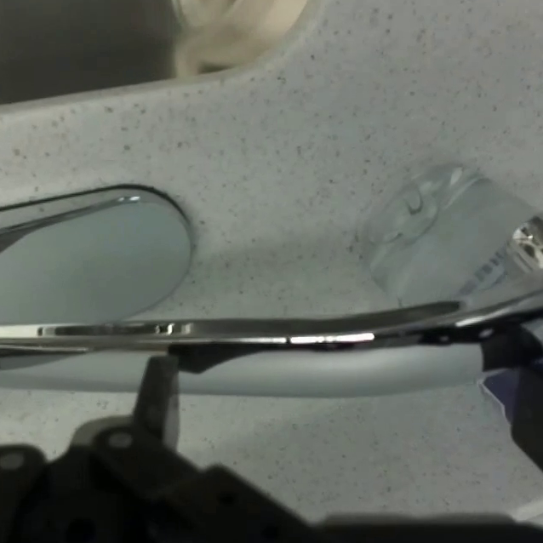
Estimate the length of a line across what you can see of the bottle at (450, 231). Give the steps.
True size ≈ 7.4 cm
Opposite edges: (370, 268), (521, 200)
Size in the image = √((521 - 370)² + (268 - 200)²) = 166 px
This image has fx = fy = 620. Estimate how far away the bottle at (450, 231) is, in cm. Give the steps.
Depth = focal length × true size / size in the image = 620 × 7.4 / 166 = 27.6 cm
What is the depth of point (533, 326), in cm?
15.2
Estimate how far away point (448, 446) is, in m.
0.348
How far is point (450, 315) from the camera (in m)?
0.154
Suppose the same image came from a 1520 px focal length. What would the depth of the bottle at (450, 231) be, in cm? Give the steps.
Depth = focal length × true size / size in the image = 1520 × 7.4 / 166 = 67.8 cm
